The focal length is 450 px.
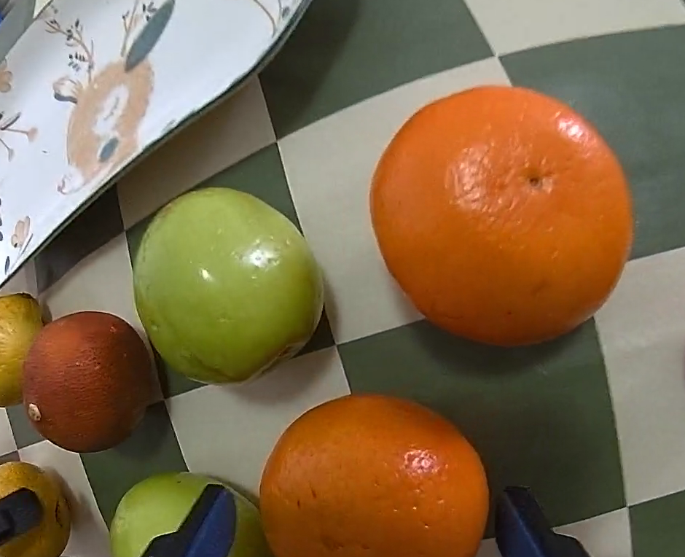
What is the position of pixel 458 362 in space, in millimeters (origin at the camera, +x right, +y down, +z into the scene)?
(31, 22, 116)

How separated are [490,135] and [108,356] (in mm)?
124

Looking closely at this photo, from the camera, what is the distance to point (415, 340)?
0.397 feet

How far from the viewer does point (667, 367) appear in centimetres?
9.5

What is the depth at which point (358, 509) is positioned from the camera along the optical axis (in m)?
0.084

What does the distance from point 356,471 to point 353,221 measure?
0.230ft

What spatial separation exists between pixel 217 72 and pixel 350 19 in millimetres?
46

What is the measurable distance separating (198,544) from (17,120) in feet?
0.806

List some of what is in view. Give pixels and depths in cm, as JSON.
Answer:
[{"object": "plate", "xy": [134, 63], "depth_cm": 15.8}]

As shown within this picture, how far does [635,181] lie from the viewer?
0.100 metres

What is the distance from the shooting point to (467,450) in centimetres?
9.4

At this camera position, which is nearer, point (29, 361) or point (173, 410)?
point (29, 361)

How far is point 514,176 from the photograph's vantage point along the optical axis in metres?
0.077

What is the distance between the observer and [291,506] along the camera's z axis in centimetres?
9.1

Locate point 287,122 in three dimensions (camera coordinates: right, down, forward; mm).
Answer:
(-18, -51, 138)

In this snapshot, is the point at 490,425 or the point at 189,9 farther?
the point at 189,9

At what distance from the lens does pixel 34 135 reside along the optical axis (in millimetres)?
186
